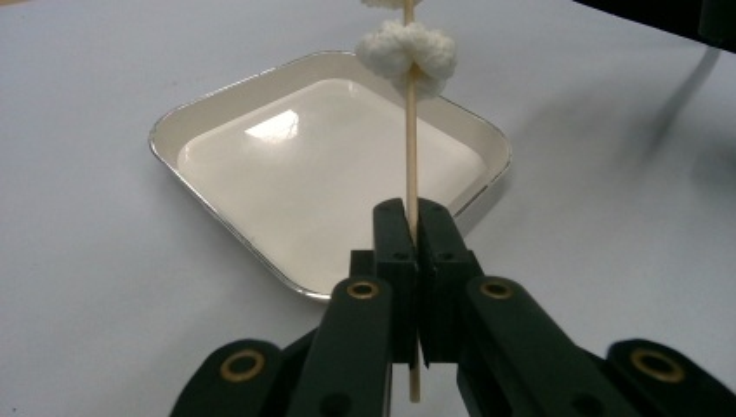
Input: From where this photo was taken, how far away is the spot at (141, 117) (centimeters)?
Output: 22.4 cm.
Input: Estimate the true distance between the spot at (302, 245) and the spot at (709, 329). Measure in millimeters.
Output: 184 mm.
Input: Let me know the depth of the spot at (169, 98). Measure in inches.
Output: 9.4 in.
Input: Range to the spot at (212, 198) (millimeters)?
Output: 186 mm.
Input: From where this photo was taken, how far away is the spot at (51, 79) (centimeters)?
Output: 24.1 cm.
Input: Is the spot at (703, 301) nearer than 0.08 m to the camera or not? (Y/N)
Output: N.
